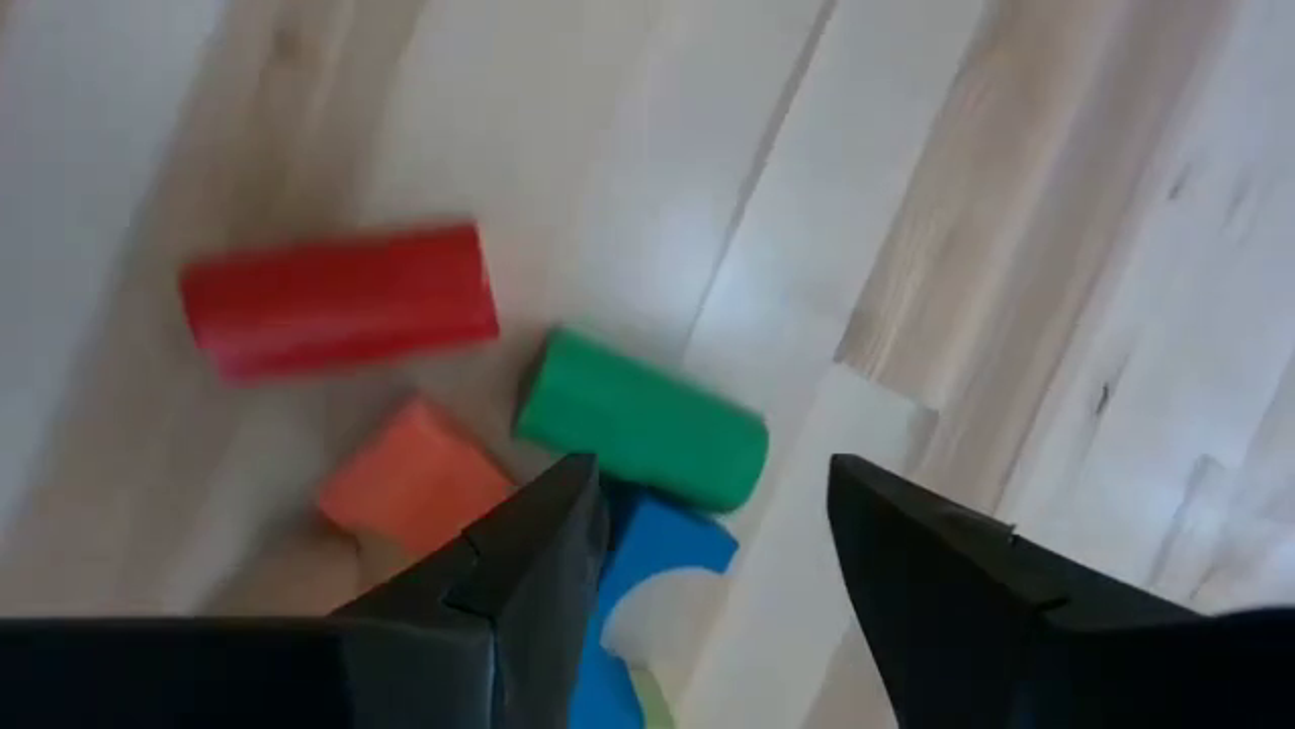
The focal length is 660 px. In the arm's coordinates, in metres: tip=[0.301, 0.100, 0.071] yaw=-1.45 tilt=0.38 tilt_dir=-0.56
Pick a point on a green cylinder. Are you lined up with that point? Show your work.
Green cylinder: pixel (676, 442)
Spot straight below the gripper: (652, 435)
Error right in the image ≈ 0.006 m
Error up in the image ≈ -0.002 m
Image right, in the arm's axes = (cos(yaw), sin(yaw)) = (cos(-1.45), sin(-1.45)) = (0.121, -0.993)
Image up, in the arm's axes = (-sin(yaw), cos(yaw)) = (0.993, 0.121)
Move = error right × image right + error up × image up = 0.006 × (0.121, -0.993) + (-0.002) × (0.993, 0.121) = (-0.001, -0.006) m
Goal = tip + move = (0.301, 0.100) + (-0.001, -0.006) = (0.300, 0.094) m
Length of the move = √((-0.001)² + (-0.006)²) = 0.006 m
Lined up (within 0.02 m)? 0.006 < 0.02, so yes
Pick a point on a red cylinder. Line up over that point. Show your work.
Red cylinder: pixel (320, 304)
Spot straight below the gripper: (652, 435)
Error right in the image ≈ -0.073 m
Error up in the image ≈ 0.031 m
Image right, in the arm's axes = (cos(yaw), sin(yaw)) = (cos(-1.45), sin(-1.45)) = (0.121, -0.993)
Image up, in the arm's axes = (-sin(yaw), cos(yaw)) = (0.993, 0.121)
Move = error right × image right + error up × image up = -0.073 × (0.121, -0.993) + 0.031 × (0.993, 0.121) = (0.022, 0.076) m
Goal = tip + move = (0.301, 0.100) + (0.022, 0.076) = (0.323, 0.176) m
Length of the move = √(0.022² + 0.076²) = 0.079 m
Already lined up (within 0.02 m)? 0.079 ≥ 0.02, so no
